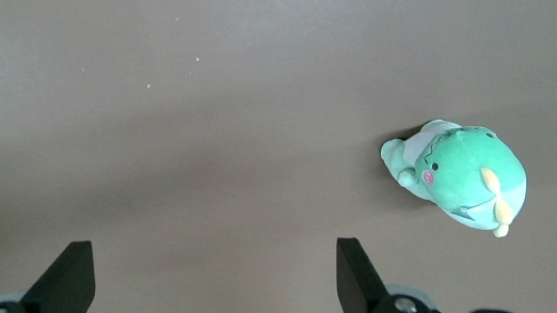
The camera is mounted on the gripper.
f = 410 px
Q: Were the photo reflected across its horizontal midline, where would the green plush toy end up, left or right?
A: Right.
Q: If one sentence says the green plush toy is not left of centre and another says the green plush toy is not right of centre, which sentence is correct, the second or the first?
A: The first.
